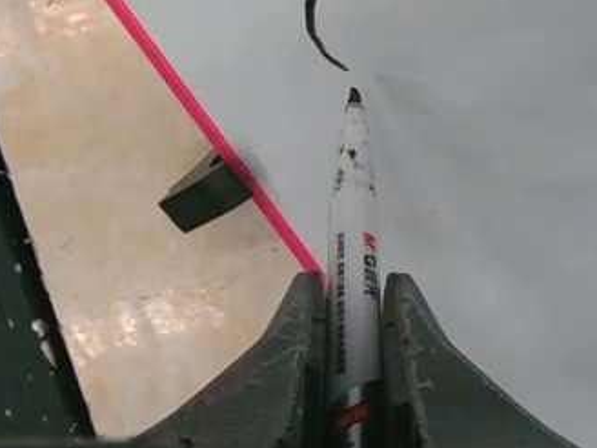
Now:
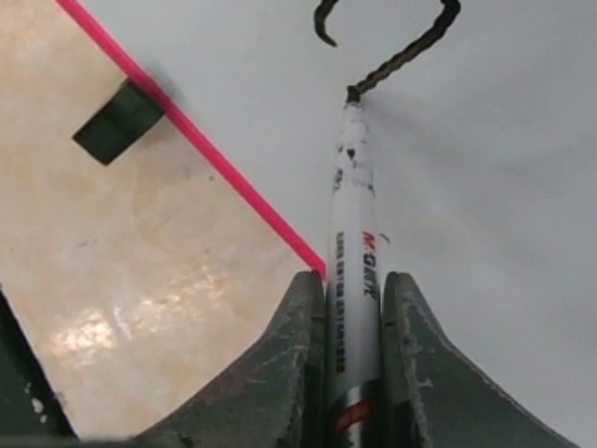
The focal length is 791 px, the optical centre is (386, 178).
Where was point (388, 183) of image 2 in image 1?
[456, 286]
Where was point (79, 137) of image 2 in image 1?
[164, 204]
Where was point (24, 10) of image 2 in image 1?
[123, 76]
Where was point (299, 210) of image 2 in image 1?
hidden
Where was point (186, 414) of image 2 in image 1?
on the gripper
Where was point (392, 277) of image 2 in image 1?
on the gripper
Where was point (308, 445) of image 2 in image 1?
on the gripper
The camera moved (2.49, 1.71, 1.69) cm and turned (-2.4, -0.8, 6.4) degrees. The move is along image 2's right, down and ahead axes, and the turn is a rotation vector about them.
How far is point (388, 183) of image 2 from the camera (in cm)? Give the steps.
Same point in image 1: (456, 286)
Lens distortion: small
Corrected for the turn = (456, 286) rotated by (2.4, 0.8, -6.4) degrees = (477, 244)
Disparity in x = 477 − 388 = 89 px
Pixels from centre = 477 − 386 = 91 px
Depth = (focal length × move right − pixels from centre × move ahead) ÷ disparity = (791 × 2.49 − 91 × 1.69) ÷ 89 = (1969.59 − 153.79) ÷ 89 = 1815.8 ÷ 89 = 20.4 cm
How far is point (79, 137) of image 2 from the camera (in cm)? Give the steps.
Same point in image 1: (164, 204)
Lens distortion: small
Corrected for the turn = (164, 204) rotated by (2.4, 0.8, -6.4) degrees = (179, 195)
Disparity in x = 179 − 79 = 100 px
Pixels from centre = 179 − 386 = -207 px
Depth = (focal length × move right − pixels from centre × move ahead) ÷ disparity = (791 × 2.49 − (-207) × 1.69) ÷ 100 = (1969.59 − (-349.83)) ÷ 100 = 2319.42 ÷ 100 = 23.2 cm
